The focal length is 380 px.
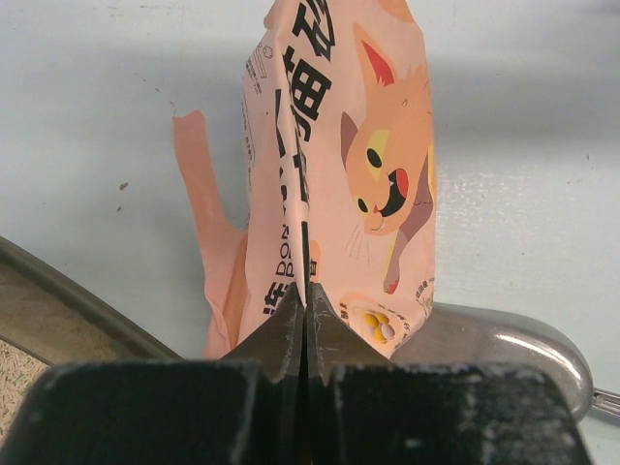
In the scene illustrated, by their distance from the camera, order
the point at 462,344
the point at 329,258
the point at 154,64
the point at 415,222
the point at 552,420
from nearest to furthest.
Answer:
the point at 552,420
the point at 329,258
the point at 415,222
the point at 462,344
the point at 154,64

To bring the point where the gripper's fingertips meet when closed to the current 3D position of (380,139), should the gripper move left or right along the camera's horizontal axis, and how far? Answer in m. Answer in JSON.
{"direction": "right", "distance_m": 0.035}

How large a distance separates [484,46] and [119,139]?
0.317 meters

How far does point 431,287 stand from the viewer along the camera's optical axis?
0.229 m

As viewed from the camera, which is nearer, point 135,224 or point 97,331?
point 97,331

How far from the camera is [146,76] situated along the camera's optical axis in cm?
33.1

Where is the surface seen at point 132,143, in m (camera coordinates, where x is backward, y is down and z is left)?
(-0.325, -0.079, 0.156)

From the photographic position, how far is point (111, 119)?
329 millimetres

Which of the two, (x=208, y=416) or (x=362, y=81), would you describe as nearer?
(x=208, y=416)

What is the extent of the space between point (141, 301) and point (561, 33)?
40.3 centimetres

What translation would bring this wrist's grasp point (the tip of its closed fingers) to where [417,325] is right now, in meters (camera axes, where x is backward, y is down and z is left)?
(-0.047, 0.029, -0.056)

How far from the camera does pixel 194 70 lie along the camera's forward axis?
0.328m

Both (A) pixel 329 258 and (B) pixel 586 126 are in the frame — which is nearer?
(A) pixel 329 258

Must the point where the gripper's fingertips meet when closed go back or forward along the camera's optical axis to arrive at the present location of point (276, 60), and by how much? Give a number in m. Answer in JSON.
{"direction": "back", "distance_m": 0.020}

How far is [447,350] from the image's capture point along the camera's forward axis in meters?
0.261

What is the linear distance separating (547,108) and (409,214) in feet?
0.591

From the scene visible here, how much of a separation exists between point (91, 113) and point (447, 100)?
305mm

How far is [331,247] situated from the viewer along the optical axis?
16.6 cm

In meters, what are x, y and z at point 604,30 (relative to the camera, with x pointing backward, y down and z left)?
(-0.299, -0.163, -0.232)

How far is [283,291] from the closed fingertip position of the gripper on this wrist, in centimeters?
1.4

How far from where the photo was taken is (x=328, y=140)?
15.9cm

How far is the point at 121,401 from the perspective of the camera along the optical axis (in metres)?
0.032

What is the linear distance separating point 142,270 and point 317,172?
21.7 cm

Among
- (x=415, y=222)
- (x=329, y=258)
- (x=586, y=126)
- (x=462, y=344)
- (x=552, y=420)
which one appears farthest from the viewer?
(x=586, y=126)

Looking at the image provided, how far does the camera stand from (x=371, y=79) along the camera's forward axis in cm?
17.3

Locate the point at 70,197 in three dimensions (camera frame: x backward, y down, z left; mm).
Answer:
(-324, -33, 210)

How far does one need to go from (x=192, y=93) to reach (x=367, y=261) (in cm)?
23.4
